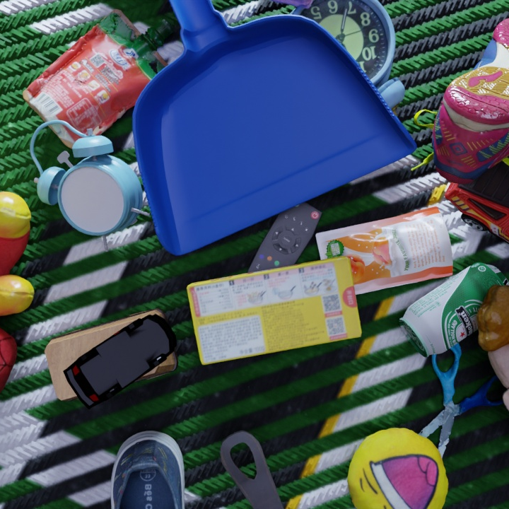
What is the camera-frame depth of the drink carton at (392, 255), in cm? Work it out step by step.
Opposite edges: (321, 259), (447, 229)
Physical size parallel to the image plane ≈ 12.5 cm
Size in pixels = sqrt((447 - 321)^2 + (259 - 229)^2) = 130 px
Focal length ≈ 650 px
Depth = focal length * physical size / size in pixels = 650 * 12.5 / 130 = 62.5 cm
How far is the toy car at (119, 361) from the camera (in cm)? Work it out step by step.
Opposite edges: (73, 390), (171, 327)
Physical size parallel to the image plane ≈ 9.7 cm
Size in pixels = sqrt((171 - 73)^2 + (390 - 327)^2) = 117 px
Depth = focal length * physical size / size in pixels = 650 * 9.7 / 117 = 53.9 cm
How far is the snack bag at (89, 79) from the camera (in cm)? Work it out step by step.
Opposite edges: (52, 119), (164, 19)
Physical size parallel to the image plane ≈ 14.3 cm
Size in pixels = sqrt((164 - 52)^2 + (119 - 19)^2) = 150 px
Depth = focal length * physical size / size in pixels = 650 * 14.3 / 150 = 62.0 cm
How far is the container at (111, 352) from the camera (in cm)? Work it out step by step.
Opposite edges: (50, 376), (176, 340)
Physical size parallel to the image plane ≈ 11.8 cm
Size in pixels = sqrt((176 - 50)^2 + (376 - 340)^2) = 131 px
Depth = focal length * physical size / size in pixels = 650 * 11.8 / 131 = 58.5 cm
